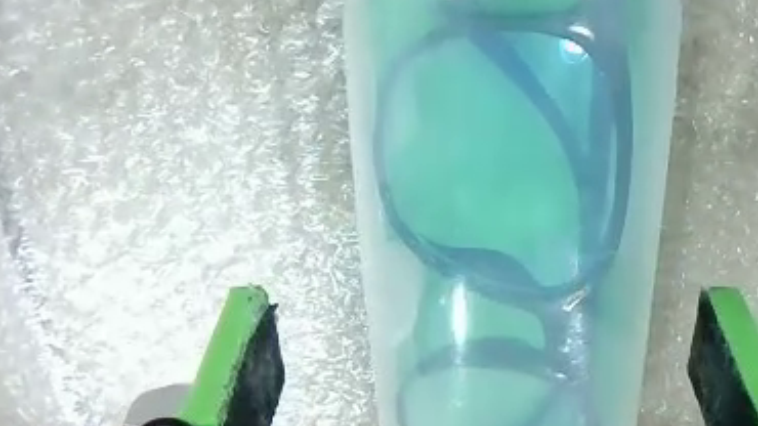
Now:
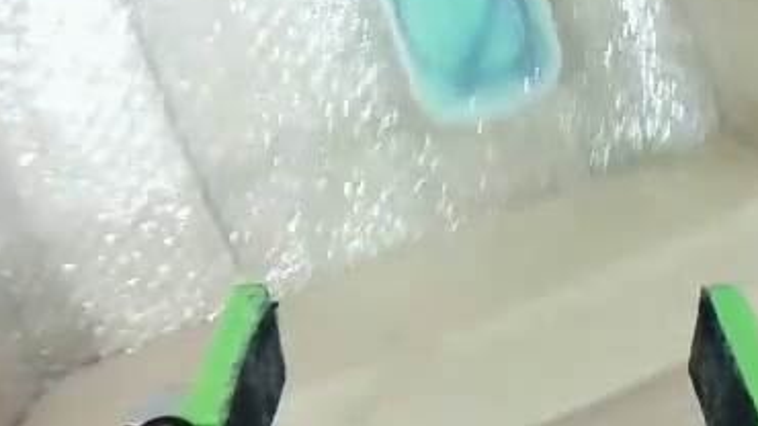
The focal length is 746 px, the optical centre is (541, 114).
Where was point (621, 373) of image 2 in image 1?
out of view
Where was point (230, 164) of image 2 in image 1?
out of view
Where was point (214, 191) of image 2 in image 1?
out of view
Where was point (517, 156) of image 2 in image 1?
out of view
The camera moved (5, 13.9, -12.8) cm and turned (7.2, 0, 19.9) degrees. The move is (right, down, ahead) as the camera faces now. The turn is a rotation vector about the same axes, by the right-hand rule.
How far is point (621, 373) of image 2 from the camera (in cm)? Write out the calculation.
In image 1: out of view, so can't triangulate
Depth ≈ 32.3 cm
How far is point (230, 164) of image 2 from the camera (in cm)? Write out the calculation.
In image 1: out of view, so can't triangulate
Depth ≈ 29.8 cm
